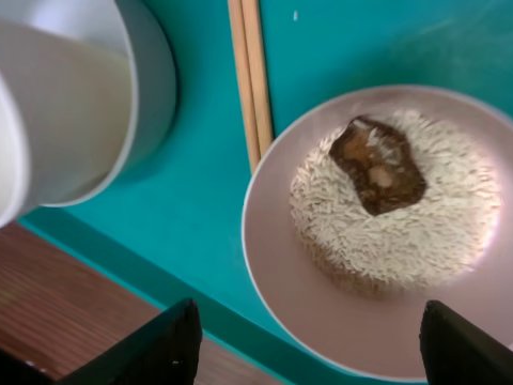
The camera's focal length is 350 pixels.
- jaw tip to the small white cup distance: 114mm
